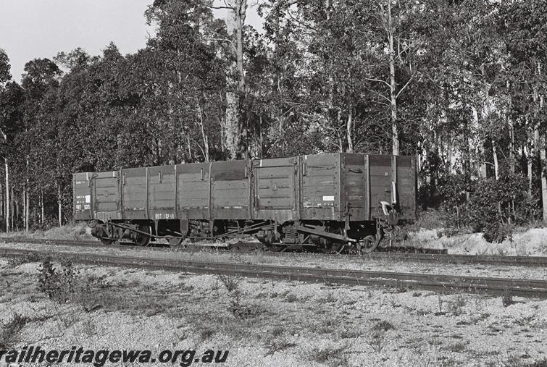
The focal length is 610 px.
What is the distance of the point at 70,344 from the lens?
7.84 meters

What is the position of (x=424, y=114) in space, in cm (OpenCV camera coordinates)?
(654, -302, 2653)

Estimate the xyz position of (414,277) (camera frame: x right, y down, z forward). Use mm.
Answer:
(2507, 1671, 10863)

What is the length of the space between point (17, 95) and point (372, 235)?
131ft

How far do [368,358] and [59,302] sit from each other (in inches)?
235

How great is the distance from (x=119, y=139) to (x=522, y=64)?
21612 mm

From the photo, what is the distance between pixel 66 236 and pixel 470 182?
66.1 feet

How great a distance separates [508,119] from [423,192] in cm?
910

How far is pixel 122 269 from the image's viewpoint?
46.6ft

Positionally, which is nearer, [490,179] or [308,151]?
[490,179]

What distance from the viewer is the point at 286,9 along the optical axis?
104 feet

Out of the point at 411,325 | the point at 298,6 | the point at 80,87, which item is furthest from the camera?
the point at 80,87

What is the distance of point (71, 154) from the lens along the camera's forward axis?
3751 centimetres

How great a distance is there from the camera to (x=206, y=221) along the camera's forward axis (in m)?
19.6

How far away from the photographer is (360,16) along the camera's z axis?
90.0 feet

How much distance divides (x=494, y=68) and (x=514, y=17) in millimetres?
1988

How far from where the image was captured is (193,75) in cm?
3285

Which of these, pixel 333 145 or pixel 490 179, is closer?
pixel 490 179

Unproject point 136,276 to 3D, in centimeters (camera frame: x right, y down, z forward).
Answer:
(-294, 201, 1319)

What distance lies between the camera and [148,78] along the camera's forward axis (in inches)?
1444

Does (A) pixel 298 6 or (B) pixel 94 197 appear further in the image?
(A) pixel 298 6

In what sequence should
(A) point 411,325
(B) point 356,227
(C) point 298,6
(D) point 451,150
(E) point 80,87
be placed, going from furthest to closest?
(E) point 80,87 → (C) point 298,6 → (D) point 451,150 → (B) point 356,227 → (A) point 411,325

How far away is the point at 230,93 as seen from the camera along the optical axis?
3089cm
